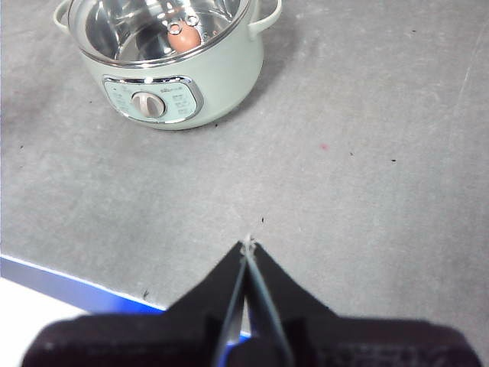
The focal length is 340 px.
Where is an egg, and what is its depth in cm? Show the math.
Position in the image: (186, 40)
Edges: (169, 41), (197, 29)
Size in the image = √((197 − 169)² + (41 − 29)²) = 30 px
Actual size ≈ 4.3 cm
Distance from the camera = focal length × actual size / size in the image = 340 × 4.3 / 30 = 48.7 cm
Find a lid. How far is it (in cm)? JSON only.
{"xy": [119, 32], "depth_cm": 47.4}
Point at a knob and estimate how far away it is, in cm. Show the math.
Position in the image: (148, 103)
Edges: (137, 92), (160, 115)
Size in the image = √((160 − 137)² + (115 − 92)²) = 33 px
Actual size ≈ 3.8 cm
Distance from the camera = focal length × actual size / size in the image = 340 × 3.8 / 33 = 39.2 cm
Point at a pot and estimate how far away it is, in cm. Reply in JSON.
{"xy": [173, 64], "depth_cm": 37.7}
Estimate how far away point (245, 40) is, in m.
0.420
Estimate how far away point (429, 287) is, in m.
0.369
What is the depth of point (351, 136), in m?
0.467
